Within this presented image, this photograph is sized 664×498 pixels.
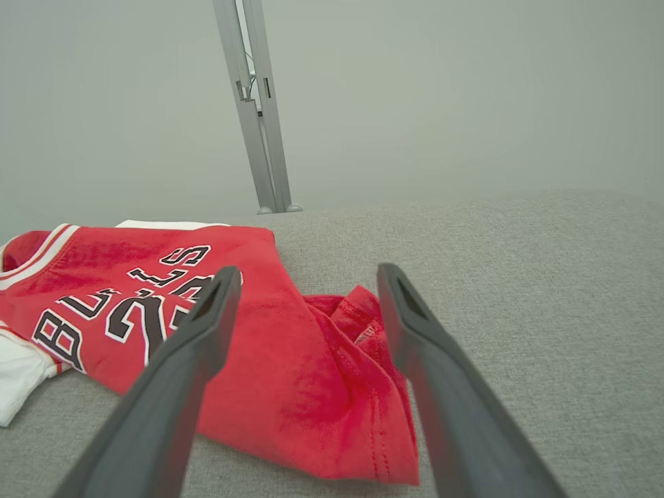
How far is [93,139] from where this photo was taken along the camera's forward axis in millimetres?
671

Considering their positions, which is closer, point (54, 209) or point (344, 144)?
point (344, 144)

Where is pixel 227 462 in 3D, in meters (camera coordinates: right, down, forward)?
(-0.059, 0.121, 0.186)

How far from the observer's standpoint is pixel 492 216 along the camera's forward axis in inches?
15.70

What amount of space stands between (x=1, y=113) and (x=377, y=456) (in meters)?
0.952

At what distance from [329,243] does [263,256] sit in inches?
5.04

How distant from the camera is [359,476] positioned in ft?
0.503

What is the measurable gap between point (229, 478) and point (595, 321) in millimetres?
265

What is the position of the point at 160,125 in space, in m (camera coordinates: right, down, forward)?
(-0.348, -0.252, 0.659)

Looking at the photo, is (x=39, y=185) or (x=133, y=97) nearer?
(x=133, y=97)

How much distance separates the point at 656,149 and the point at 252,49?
30.78 inches

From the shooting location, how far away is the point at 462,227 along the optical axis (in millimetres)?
380

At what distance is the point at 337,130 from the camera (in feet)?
2.208

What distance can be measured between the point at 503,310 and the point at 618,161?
0.642 metres

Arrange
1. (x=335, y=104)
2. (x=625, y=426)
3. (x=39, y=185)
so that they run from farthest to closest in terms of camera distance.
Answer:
1. (x=39, y=185)
2. (x=335, y=104)
3. (x=625, y=426)

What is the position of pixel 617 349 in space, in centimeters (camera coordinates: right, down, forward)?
(18.6, 6.6, 23.7)

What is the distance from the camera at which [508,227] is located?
0.375 metres

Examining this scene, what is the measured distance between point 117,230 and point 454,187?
0.631 m

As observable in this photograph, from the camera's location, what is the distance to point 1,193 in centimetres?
73.3

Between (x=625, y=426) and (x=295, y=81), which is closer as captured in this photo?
(x=625, y=426)

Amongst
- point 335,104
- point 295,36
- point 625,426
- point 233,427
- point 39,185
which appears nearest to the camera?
point 233,427

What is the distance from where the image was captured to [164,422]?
0.192 feet

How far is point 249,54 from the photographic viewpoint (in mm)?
602
